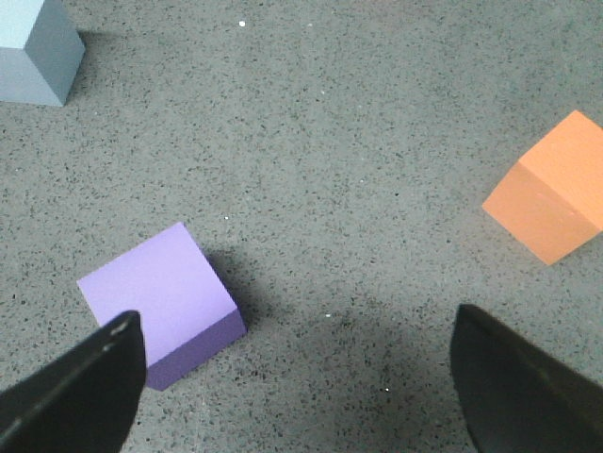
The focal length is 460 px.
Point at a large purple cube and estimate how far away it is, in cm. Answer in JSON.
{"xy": [164, 278], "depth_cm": 24.3}
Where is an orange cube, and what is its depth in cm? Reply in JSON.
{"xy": [547, 200], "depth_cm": 27.9}
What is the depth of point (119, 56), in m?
0.382
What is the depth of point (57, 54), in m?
0.342
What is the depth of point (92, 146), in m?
0.344
